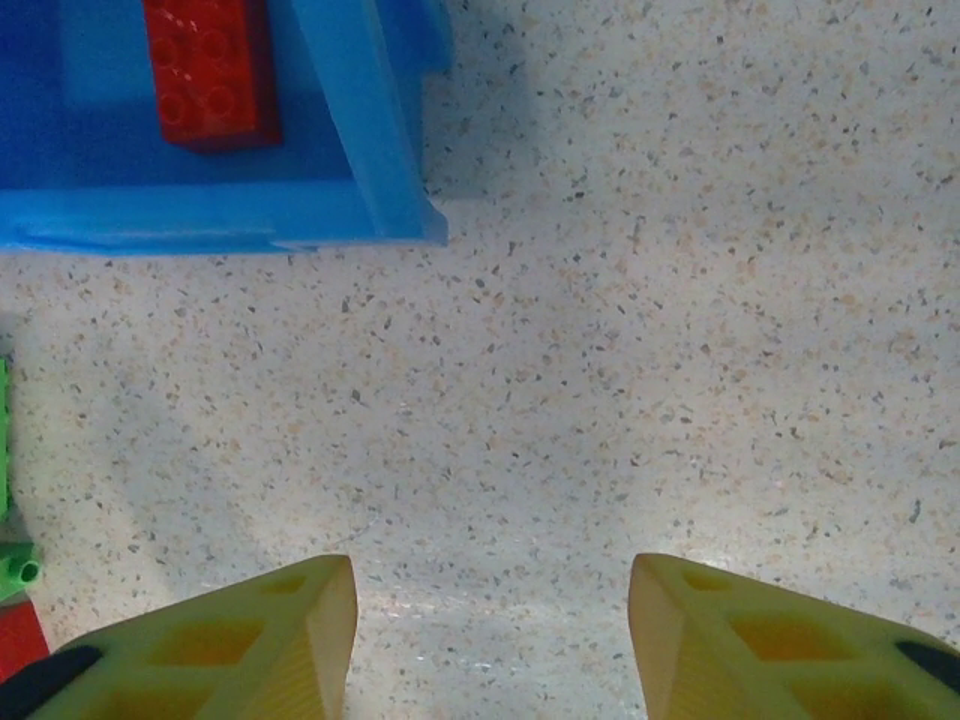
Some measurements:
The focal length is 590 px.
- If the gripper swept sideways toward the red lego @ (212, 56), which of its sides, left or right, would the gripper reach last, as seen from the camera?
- left
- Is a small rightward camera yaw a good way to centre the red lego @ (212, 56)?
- no
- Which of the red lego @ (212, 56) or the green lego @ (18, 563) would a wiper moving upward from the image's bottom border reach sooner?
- the green lego
